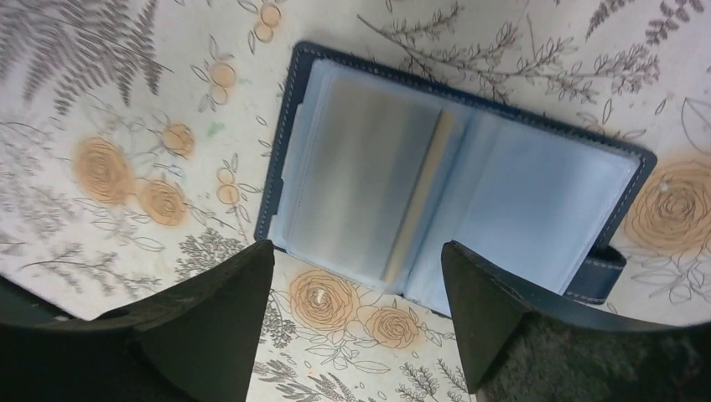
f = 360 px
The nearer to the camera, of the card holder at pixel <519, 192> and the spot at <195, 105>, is the card holder at pixel <519, 192>.
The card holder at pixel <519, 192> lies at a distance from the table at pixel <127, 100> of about 19.9 cm.
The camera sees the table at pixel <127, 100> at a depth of 19.0 cm.
